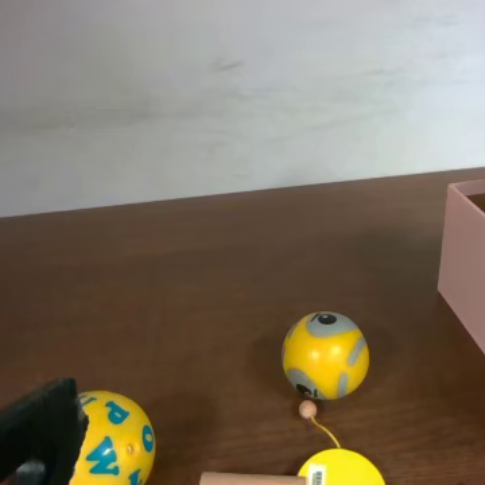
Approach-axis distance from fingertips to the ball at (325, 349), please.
14.3 centimeters
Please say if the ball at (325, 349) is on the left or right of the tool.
right
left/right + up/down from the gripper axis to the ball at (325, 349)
1.9 centimeters to the right and 10.5 centimeters down
